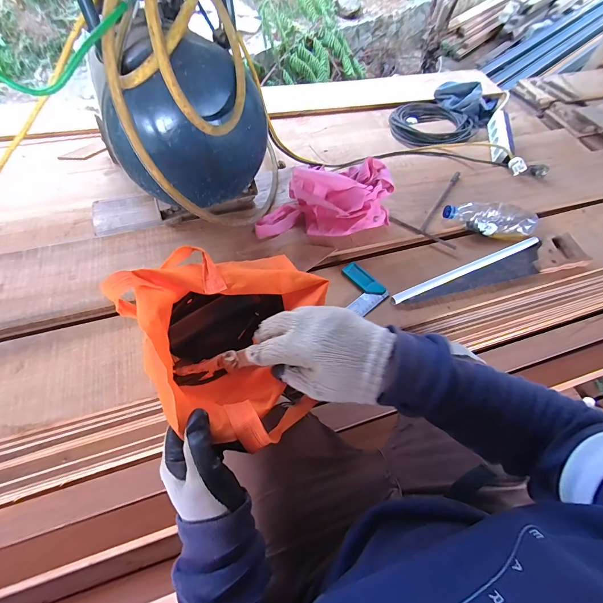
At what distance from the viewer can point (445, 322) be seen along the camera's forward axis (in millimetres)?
712

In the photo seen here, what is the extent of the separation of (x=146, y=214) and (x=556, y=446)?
2.888ft

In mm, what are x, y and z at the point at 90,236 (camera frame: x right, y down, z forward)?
(-489, -150, 738)

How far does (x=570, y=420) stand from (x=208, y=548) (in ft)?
1.20

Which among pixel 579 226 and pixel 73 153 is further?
pixel 73 153

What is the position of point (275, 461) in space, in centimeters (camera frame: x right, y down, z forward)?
(-3.7, 22.8, 45.5)

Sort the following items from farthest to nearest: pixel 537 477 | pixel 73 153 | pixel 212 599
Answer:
pixel 73 153, pixel 537 477, pixel 212 599

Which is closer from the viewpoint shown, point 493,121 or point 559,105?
point 493,121

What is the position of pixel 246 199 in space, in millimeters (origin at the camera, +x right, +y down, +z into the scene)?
(-139, -258, 807)

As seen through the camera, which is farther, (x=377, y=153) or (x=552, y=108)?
(x=552, y=108)

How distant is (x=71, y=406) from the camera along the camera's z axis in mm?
530

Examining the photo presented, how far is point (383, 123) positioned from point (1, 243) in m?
1.24

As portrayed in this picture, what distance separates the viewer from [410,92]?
1.70 metres

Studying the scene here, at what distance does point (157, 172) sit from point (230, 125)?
0.460 feet

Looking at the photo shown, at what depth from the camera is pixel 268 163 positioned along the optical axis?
96.5cm

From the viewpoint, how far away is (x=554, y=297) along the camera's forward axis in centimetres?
86.8

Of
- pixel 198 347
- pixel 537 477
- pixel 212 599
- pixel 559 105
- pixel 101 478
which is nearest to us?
pixel 212 599

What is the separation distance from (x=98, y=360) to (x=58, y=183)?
63.9 centimetres

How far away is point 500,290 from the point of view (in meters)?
0.73

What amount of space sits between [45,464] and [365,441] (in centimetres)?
61.9

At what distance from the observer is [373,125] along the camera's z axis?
1.21 metres

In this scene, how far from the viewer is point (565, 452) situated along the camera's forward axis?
298mm

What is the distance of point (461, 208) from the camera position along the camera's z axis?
31.30 inches
